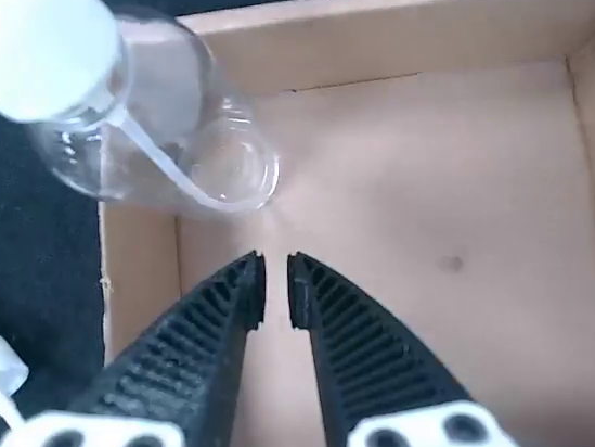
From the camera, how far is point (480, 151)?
0.175m

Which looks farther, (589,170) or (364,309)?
(589,170)

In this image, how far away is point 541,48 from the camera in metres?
0.169

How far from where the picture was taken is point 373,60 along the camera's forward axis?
170mm

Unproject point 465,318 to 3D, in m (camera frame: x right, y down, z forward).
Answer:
(0.059, 0.033, 0.174)

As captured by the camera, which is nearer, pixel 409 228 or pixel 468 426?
pixel 468 426

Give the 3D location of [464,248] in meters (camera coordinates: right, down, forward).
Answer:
(0.059, 0.009, 0.174)

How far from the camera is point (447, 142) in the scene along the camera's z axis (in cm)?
17.7

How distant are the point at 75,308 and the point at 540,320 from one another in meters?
0.169

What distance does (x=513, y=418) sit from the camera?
0.174m

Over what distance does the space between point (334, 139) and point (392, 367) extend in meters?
0.106

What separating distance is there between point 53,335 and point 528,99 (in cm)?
19.7

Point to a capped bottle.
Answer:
(151, 135)

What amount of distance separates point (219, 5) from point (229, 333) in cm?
14.0

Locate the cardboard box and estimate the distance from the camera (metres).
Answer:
(454, 200), 0.175 metres

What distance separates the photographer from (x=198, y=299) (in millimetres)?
113

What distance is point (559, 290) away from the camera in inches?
6.71

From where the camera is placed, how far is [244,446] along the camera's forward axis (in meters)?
0.185
